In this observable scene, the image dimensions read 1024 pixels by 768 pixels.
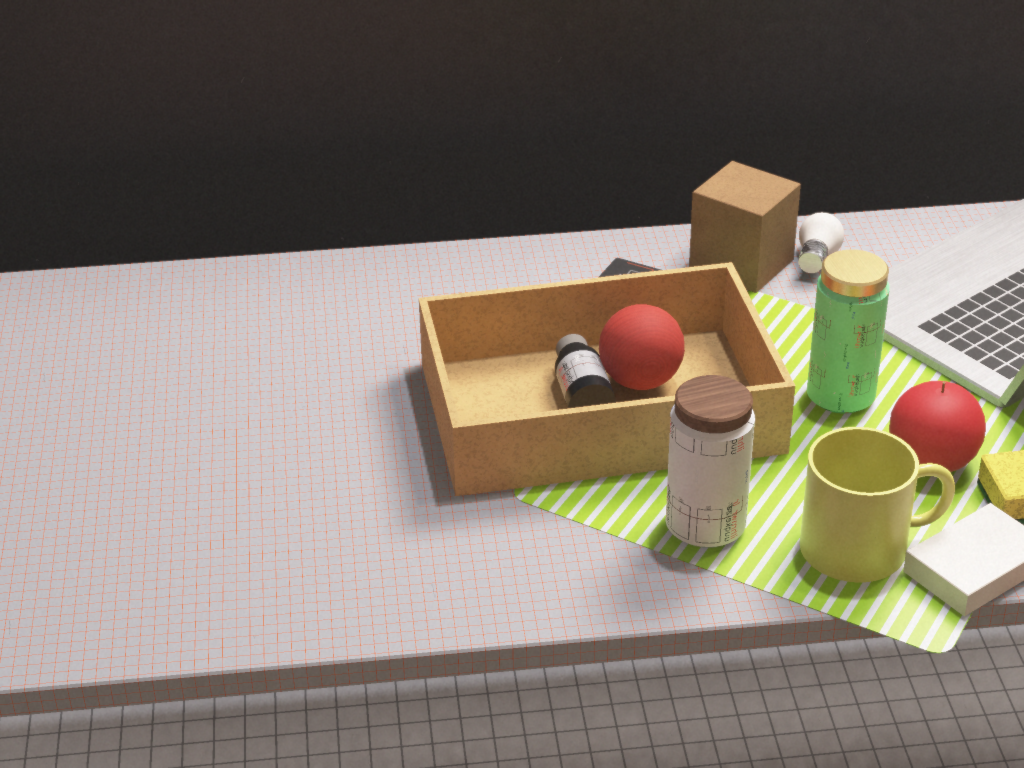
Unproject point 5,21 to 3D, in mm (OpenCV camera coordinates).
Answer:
(-527, -377, 1984)

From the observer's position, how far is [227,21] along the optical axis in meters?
2.013

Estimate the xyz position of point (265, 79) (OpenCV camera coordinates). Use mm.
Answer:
(-266, -328, 2058)

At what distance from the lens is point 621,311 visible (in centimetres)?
173.6

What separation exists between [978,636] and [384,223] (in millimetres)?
953

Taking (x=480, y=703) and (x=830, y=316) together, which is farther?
(x=480, y=703)

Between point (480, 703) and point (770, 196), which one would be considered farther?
point (480, 703)

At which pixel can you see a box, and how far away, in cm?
(970, 559), 154.4 cm

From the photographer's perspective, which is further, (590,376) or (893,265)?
(893,265)

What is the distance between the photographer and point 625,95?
212.0cm

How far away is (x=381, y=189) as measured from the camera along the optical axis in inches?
84.84

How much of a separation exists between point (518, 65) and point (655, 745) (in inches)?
33.16

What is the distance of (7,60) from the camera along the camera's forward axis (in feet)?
6.596

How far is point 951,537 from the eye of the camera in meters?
1.566

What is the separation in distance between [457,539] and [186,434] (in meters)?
0.289

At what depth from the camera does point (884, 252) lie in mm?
1959

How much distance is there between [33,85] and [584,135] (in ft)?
1.977

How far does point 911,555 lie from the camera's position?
61.04 inches
